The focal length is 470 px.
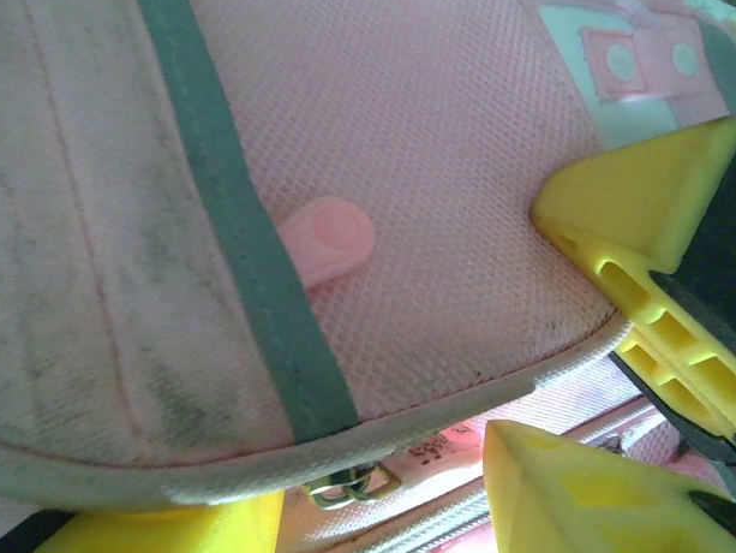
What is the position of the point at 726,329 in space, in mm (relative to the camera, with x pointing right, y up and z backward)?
(54, -8, -69)

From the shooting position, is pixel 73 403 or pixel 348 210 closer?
pixel 73 403

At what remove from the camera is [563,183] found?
10.1 centimetres

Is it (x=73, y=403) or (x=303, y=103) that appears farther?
(x=303, y=103)

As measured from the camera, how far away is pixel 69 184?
7.3 centimetres

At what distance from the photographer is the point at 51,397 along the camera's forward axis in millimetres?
64

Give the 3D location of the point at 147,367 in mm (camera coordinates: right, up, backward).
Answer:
(-32, -13, -69)

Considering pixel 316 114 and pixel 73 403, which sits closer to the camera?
pixel 73 403

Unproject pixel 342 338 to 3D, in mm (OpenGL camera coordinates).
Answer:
(-4, -11, -81)

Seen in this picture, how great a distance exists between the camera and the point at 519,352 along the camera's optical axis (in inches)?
3.37

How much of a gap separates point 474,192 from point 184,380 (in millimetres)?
68

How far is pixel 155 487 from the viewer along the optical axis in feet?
0.204

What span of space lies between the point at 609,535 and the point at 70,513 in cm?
7.0

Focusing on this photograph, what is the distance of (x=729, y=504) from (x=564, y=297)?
0.042 metres

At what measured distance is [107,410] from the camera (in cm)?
6.5

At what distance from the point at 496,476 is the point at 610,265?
4.5cm

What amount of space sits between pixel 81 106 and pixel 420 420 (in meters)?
0.076

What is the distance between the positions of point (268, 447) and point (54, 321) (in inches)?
1.41

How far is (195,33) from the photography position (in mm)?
86

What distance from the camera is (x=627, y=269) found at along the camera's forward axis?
0.080 meters

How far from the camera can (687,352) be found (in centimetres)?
8.0
